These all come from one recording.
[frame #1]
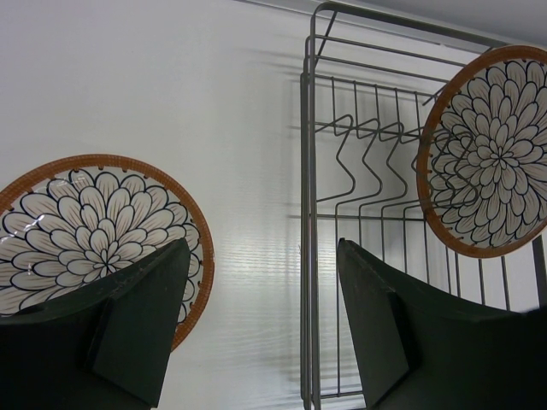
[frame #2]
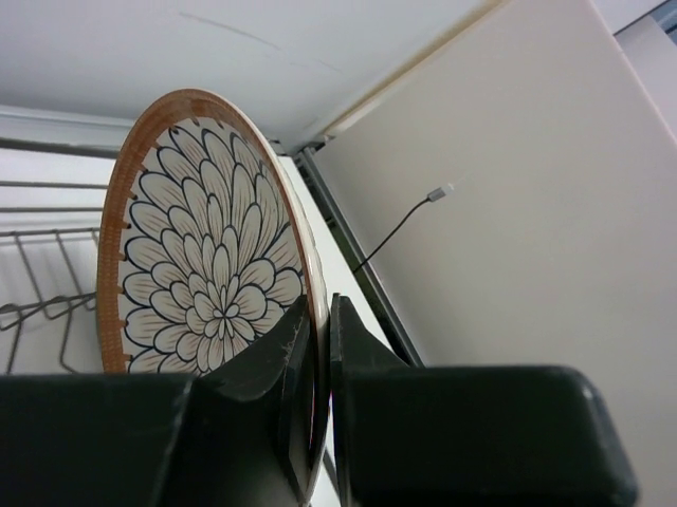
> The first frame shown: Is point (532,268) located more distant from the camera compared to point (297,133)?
Yep
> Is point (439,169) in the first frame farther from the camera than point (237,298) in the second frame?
Yep
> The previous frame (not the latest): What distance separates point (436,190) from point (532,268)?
0.275 m
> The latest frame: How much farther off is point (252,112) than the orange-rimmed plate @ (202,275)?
0.486 m
